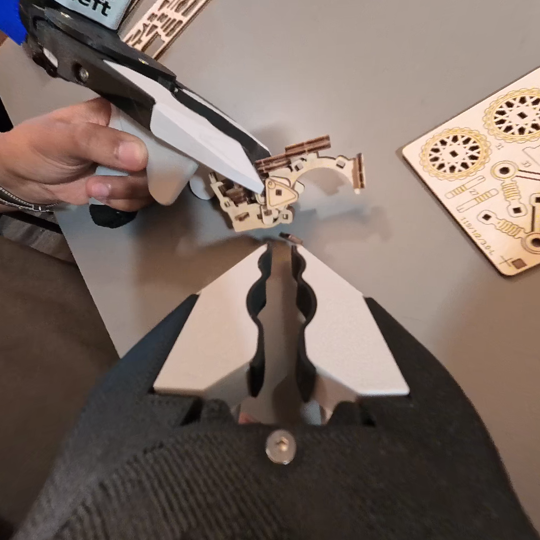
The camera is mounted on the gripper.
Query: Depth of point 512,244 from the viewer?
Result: The camera is 12 cm from point 512,244.
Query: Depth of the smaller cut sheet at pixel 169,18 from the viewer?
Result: The camera is 31 cm from the smaller cut sheet at pixel 169,18.
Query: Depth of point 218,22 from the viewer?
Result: The camera is 27 cm from point 218,22.
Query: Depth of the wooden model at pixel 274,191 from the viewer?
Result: The camera is 14 cm from the wooden model at pixel 274,191.
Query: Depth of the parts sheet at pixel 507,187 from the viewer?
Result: The camera is 12 cm from the parts sheet at pixel 507,187.
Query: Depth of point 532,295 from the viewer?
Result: The camera is 11 cm from point 532,295.
